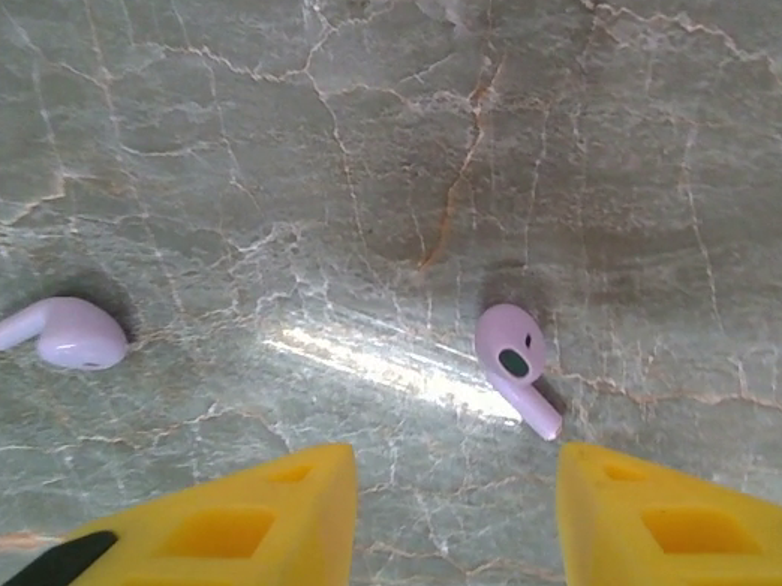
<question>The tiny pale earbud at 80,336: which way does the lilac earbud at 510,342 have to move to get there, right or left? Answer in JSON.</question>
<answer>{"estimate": "left"}</answer>
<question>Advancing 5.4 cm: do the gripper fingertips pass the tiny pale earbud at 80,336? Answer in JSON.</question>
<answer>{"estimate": true}</answer>
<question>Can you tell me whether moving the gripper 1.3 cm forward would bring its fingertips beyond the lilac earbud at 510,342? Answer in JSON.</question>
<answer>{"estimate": false}</answer>
